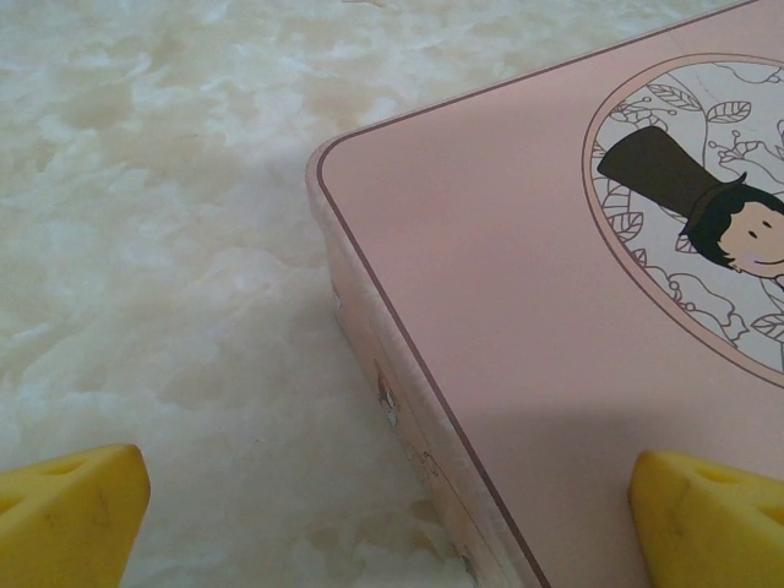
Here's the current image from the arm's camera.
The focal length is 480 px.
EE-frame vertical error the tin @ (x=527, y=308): up 20 millimetres
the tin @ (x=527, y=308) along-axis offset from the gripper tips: 33 millimetres
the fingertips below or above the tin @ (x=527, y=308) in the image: below
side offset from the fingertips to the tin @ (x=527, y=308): right 33 millimetres
